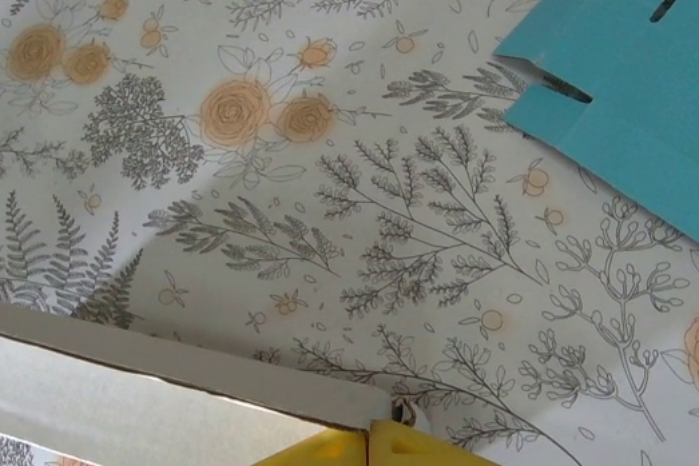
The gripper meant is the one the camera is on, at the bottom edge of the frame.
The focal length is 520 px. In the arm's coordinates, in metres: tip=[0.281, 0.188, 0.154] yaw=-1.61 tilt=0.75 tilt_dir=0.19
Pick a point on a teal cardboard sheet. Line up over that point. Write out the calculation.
Teal cardboard sheet: at (674, 66)
Spot straight below the gripper: (429, 423)
Gap right in the picture: about 0.115 m
Gap up in the picture: about 0.146 m
Picture right, in the arm's axes = (cos(yaw), sin(yaw)) = (cos(-1.61), sin(-1.61)) = (-0.039, -0.999)
Picture up, in the arm's axes = (-sin(yaw), cos(yaw)) = (0.999, -0.039)
Move = gap right * picture right + gap up * picture up = 0.115 * (-0.039, -0.999) + 0.146 * (0.999, -0.039) = (0.141, -0.121) m
Goal = tip + move = (0.281, 0.188) + (0.141, -0.121) = (0.422, 0.067) m
Distance to move = sqrt(0.141^2 + (-0.121)^2) = 0.186 m
Lined up already (within 0.02 m)? 0.186 >= 0.02, so no
